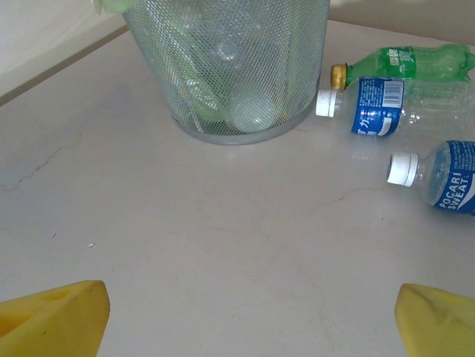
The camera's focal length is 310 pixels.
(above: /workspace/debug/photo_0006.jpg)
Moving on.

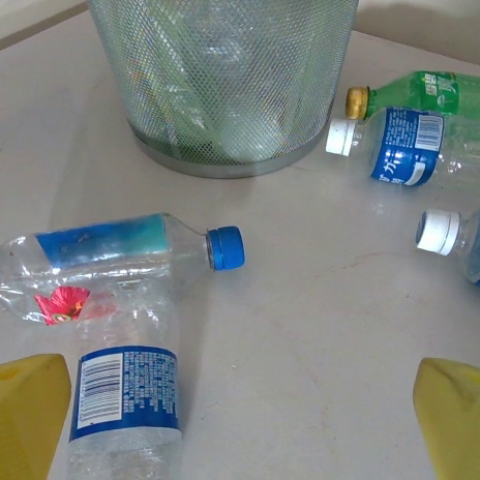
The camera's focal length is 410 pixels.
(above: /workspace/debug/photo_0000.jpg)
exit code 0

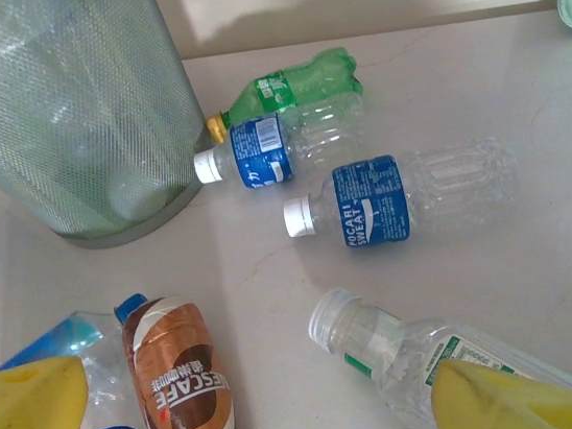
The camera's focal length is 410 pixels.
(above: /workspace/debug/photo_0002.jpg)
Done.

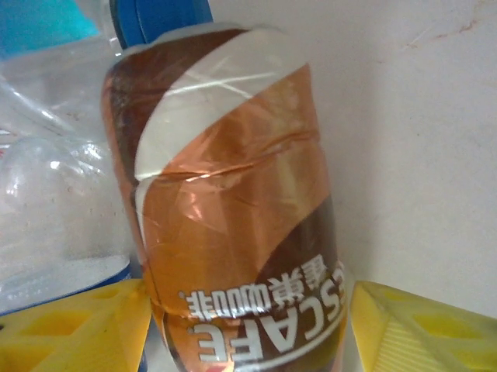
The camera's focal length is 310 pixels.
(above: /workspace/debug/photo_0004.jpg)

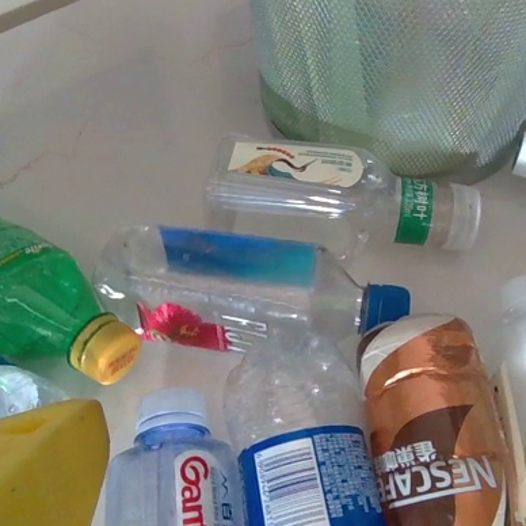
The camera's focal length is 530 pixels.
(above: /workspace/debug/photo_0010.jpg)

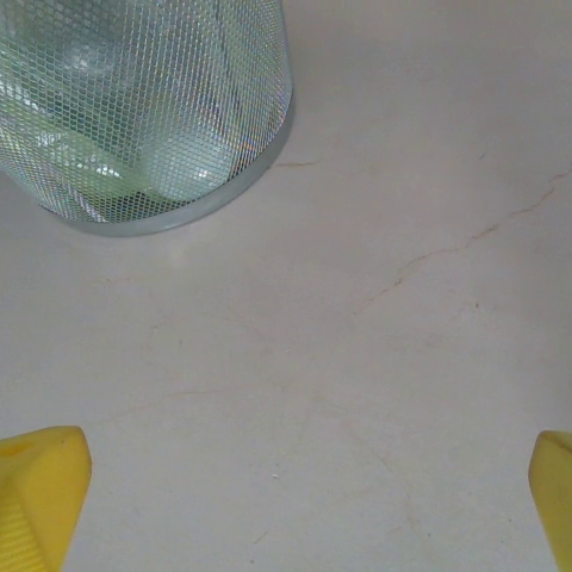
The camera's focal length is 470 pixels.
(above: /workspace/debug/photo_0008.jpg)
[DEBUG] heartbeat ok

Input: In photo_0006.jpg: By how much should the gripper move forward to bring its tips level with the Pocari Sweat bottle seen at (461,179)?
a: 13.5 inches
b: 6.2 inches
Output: b: 6.2 inches
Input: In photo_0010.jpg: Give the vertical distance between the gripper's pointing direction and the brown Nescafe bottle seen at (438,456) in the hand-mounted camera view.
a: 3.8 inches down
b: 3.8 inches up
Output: a: 3.8 inches down
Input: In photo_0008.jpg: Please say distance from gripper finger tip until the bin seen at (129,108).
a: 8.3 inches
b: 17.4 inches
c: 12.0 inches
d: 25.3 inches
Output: a: 8.3 inches
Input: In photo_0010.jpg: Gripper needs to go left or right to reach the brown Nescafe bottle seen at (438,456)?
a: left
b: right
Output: b: right
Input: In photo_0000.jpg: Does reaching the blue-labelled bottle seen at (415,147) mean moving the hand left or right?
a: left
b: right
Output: b: right
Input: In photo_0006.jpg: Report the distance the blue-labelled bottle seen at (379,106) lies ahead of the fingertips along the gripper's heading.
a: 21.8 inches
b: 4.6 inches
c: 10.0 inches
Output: c: 10.0 inches
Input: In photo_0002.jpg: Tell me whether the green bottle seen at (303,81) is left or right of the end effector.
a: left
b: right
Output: b: right
